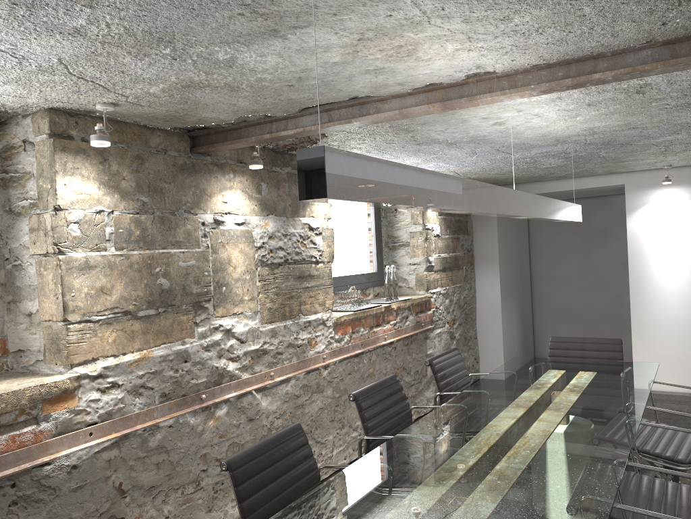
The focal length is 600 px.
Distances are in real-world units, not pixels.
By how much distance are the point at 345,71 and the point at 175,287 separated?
4.57 feet

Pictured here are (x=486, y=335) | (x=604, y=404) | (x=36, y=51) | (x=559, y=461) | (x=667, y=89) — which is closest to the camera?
(x=36, y=51)

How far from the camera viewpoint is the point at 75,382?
241cm

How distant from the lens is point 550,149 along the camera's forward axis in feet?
13.7

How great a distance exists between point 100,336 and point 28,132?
896 millimetres

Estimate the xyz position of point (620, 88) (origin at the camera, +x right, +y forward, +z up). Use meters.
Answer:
(1.18, 2.57, 0.74)

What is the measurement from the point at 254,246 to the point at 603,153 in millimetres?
2766

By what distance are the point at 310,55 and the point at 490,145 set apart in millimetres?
2227

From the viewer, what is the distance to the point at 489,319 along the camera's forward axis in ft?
21.9

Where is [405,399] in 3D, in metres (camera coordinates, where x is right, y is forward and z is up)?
(0.32, 3.21, -0.75)

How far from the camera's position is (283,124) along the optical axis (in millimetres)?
2804

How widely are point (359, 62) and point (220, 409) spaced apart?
1.97m

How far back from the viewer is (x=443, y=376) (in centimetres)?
364

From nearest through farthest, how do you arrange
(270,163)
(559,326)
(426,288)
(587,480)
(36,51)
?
(36,51)
(587,480)
(270,163)
(426,288)
(559,326)

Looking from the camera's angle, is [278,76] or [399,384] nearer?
[278,76]

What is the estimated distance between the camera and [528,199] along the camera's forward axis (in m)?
2.77

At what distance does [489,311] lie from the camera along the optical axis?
21.9ft

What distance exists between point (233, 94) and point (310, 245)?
66.3 inches

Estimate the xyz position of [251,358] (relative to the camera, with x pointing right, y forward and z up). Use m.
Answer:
(-0.53, 3.38, -0.56)

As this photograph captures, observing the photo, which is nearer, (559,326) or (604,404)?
(604,404)

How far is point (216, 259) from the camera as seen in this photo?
317 centimetres

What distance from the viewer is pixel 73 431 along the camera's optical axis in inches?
94.9

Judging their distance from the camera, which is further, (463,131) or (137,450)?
(463,131)
